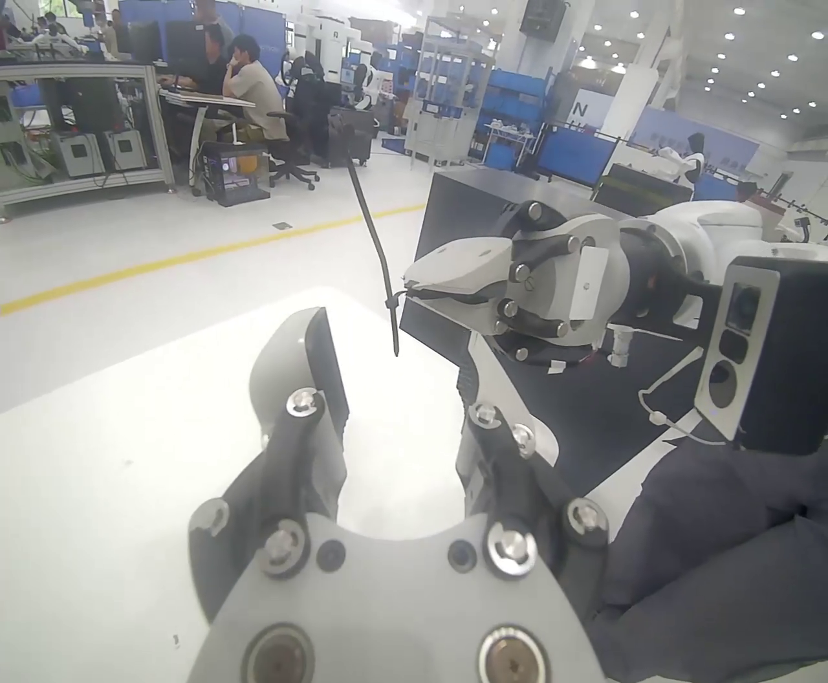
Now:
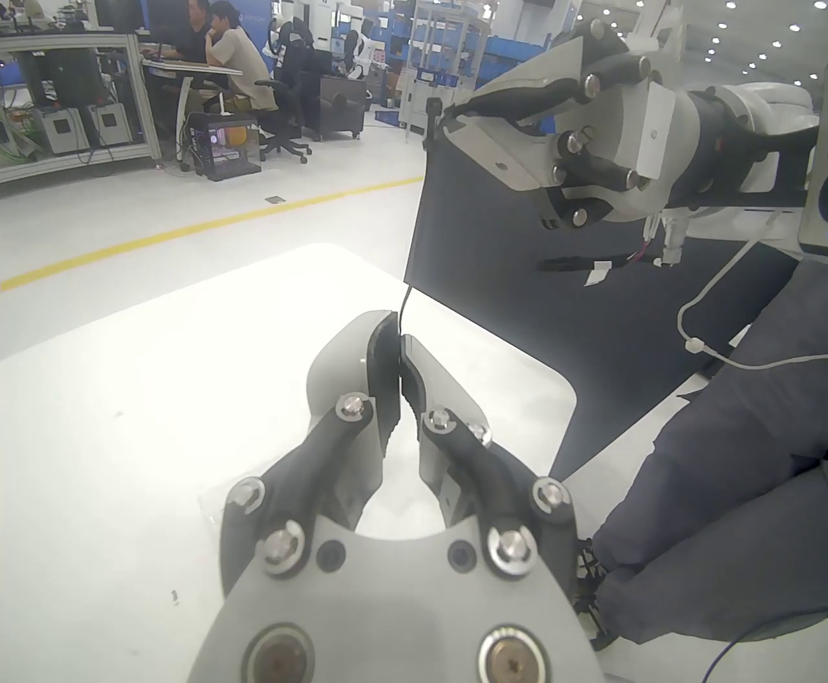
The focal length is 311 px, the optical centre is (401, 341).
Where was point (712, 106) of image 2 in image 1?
[648, 247]
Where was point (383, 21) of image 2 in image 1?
[391, 52]
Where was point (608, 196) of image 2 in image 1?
[545, 339]
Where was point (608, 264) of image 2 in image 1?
[563, 363]
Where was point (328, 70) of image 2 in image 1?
[338, 101]
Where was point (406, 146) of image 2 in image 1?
[411, 173]
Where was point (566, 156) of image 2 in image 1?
[505, 316]
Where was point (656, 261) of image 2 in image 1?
[609, 358]
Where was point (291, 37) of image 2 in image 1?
[303, 71]
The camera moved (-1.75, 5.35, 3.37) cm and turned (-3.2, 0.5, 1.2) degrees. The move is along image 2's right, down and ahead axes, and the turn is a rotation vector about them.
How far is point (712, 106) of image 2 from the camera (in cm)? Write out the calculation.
In image 1: (648, 247)
Lens distortion: too large to triangulate
Depth ≈ 14.2 cm
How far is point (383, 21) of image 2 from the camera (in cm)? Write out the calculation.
In image 1: (391, 52)
Lens distortion: too large to triangulate
Depth ≈ 502.5 cm
